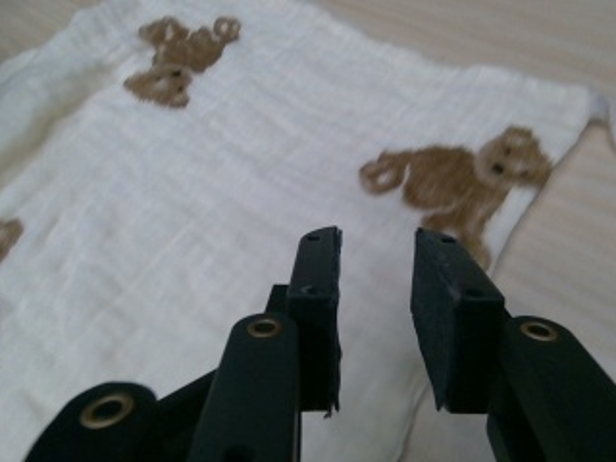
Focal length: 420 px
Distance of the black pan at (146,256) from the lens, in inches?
I don't see the black pan anywhere in the frame.
Distance of pixel (137,118) from the lens, in inches?
8.6 inches
How far is it from pixel (214,256) over to pixel (555,110), in inches?
6.3 inches
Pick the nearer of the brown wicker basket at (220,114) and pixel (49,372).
I can't spot any brown wicker basket.
